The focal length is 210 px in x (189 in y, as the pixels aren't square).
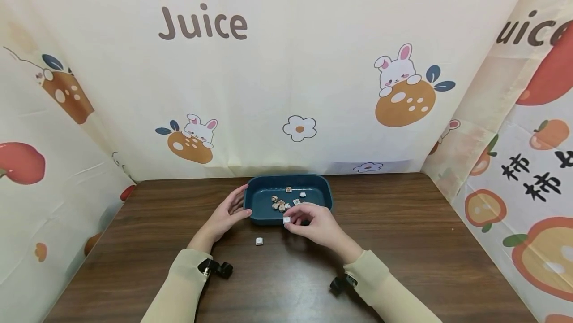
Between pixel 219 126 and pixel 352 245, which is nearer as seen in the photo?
pixel 352 245

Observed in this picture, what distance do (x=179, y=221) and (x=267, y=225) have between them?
0.812ft

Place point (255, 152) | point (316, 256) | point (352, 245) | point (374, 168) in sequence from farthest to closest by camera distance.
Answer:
point (374, 168) > point (255, 152) > point (316, 256) > point (352, 245)

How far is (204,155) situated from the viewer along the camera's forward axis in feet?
1.999

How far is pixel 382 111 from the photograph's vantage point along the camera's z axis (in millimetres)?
507

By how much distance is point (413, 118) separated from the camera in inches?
20.53

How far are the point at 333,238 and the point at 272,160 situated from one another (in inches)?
12.00

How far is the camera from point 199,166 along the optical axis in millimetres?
658

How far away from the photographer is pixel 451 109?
0.517 m

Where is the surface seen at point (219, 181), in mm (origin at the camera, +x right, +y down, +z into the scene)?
(-231, 74, 720)

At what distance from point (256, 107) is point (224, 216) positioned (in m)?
0.305

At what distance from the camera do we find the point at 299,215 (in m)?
0.508

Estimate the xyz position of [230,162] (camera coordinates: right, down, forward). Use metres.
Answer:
(-0.174, 0.003, 0.643)

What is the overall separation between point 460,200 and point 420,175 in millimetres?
152

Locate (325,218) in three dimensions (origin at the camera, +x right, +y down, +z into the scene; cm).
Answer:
(8.5, 13.6, 45.1)

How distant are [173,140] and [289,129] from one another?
1.072ft

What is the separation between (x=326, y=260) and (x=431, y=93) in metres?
0.498

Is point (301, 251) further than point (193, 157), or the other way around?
point (193, 157)

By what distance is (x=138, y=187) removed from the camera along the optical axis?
69.7cm

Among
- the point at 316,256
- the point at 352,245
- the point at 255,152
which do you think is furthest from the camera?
the point at 255,152

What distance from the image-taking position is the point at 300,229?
452mm

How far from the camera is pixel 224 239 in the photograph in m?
0.548
